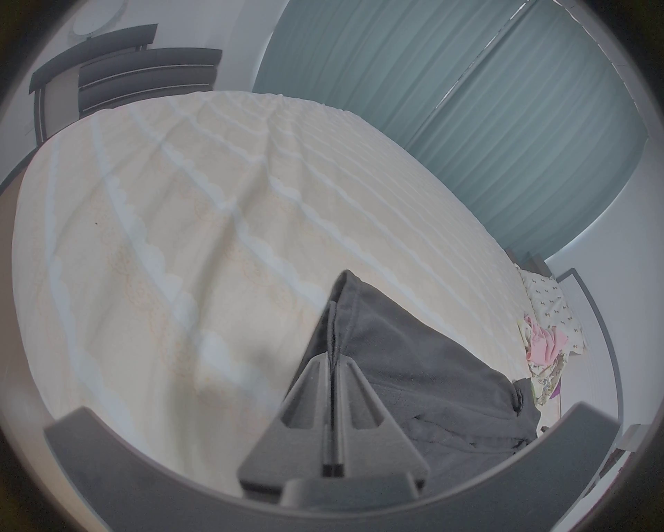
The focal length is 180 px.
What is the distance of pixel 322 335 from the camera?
0.401 ft

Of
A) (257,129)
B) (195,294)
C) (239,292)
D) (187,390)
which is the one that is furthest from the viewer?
(257,129)

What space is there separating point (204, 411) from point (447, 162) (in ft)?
5.58

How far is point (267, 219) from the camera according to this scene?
0.532 ft

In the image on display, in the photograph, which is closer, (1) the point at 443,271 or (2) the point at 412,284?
(2) the point at 412,284

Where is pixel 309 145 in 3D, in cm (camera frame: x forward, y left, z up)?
(30.1, 4.3, 22.8)

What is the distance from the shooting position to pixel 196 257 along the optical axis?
0.333 ft

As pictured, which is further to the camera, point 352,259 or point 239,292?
point 352,259

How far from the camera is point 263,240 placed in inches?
5.78

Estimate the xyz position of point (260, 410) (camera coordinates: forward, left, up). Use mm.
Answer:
(81, 41, -83)

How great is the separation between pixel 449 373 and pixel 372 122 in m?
1.68

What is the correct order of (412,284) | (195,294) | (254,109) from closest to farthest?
1. (195,294)
2. (412,284)
3. (254,109)

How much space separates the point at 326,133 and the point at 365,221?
1.107ft

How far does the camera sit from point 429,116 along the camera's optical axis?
0.99 m

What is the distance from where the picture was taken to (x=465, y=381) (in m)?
0.16

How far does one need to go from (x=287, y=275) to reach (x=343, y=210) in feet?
0.42

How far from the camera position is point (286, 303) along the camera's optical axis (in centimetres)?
12.7

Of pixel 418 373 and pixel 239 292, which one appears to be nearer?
pixel 239 292

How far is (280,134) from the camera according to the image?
28.0 centimetres

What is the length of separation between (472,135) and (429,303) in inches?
60.86

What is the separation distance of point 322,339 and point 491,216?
1796mm

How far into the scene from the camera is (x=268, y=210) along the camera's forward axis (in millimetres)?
168

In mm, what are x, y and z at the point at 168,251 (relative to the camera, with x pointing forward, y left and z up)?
(100, 116, 10)
